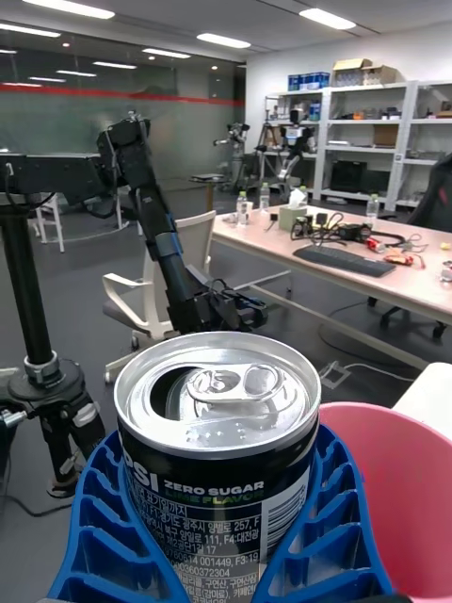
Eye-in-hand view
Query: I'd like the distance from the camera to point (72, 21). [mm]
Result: The camera is 5618 mm from point (72, 21).
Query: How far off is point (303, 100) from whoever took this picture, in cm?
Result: Depth: 693.7 cm.
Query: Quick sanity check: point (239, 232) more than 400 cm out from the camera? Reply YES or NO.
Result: NO
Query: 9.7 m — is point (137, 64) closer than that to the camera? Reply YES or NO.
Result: YES
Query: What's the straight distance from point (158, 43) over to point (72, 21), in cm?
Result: They're about 145.2 cm apart.
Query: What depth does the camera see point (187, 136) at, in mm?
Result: Around 7428 mm.
